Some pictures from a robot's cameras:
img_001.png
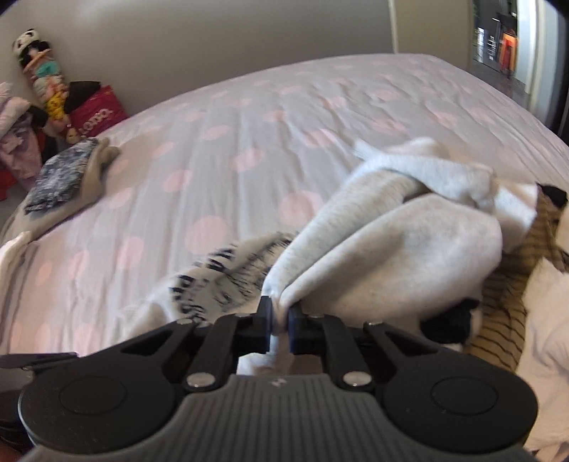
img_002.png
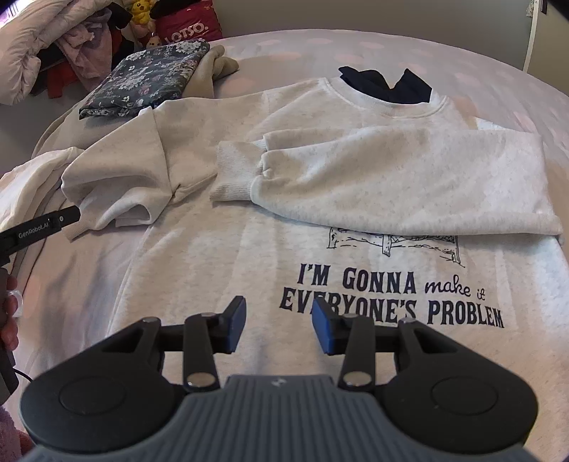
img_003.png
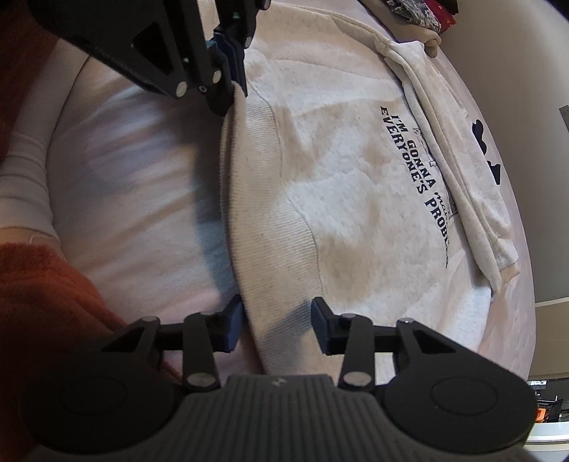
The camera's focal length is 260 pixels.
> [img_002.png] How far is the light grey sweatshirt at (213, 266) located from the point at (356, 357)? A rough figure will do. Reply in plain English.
I'd say 205 mm.
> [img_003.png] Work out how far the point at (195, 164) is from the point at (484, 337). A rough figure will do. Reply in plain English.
About 494 mm, straight-line.
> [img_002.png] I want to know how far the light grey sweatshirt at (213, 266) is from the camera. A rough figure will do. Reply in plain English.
253 mm, roughly.
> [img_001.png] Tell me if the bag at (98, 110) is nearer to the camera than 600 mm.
Nope
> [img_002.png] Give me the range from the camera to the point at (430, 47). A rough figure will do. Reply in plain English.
I'd say 569 mm.
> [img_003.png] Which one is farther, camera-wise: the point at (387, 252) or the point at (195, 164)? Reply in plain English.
The point at (387, 252), it's more distant.
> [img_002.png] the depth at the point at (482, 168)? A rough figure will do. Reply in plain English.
About 250 mm from the camera.
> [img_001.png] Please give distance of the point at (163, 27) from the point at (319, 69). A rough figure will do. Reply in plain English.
About 1255 mm, straight-line.
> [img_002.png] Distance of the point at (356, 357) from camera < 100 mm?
Yep
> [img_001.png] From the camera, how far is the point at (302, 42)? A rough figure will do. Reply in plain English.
Its depth is about 1399 mm.
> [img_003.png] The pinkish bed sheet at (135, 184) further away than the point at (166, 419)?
Yep
